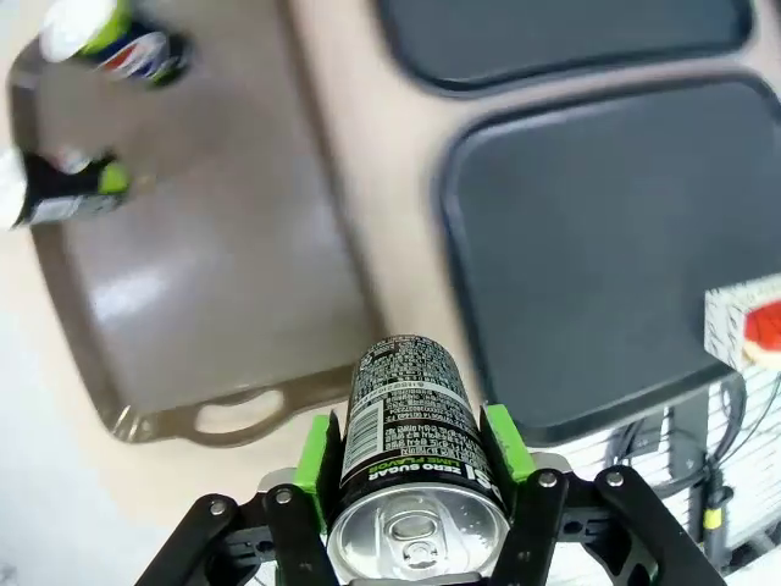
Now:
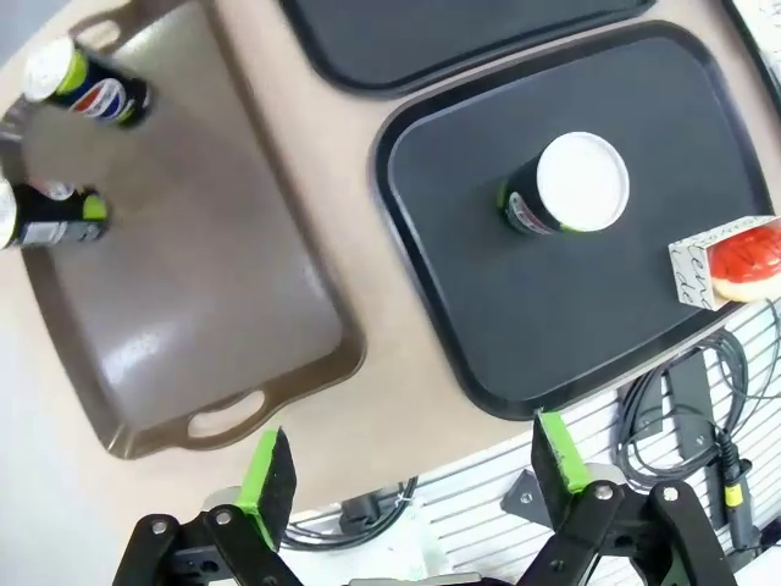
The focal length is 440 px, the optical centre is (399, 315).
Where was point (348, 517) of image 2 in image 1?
hidden
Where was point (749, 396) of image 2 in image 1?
[743, 428]
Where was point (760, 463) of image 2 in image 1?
[742, 490]
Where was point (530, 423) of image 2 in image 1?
[542, 446]
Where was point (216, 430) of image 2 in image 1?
[226, 427]
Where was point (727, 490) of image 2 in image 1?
[708, 512]
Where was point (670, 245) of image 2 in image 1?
[707, 294]
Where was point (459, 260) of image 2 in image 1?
[502, 284]
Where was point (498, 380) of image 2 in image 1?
[520, 404]
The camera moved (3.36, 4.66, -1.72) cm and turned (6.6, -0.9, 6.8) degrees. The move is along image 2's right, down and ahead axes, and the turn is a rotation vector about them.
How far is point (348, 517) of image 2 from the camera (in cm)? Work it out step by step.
In image 1: hidden, so can't triangulate
Depth by eye ~ 50.3 cm
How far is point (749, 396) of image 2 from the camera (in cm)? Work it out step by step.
In image 1: (743, 428)
Lens distortion: too large to triangulate
Depth by eye ~ 50.9 cm
